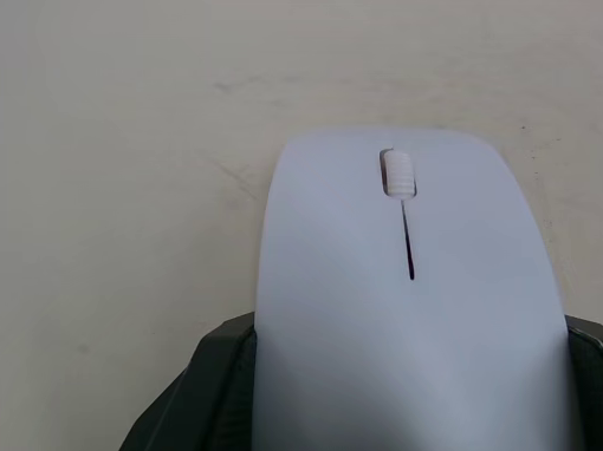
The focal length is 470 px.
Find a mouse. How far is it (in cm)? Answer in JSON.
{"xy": [416, 426], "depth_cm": 7.1}
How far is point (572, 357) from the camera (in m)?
0.084
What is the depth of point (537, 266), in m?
0.091
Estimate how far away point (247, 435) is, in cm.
7.7
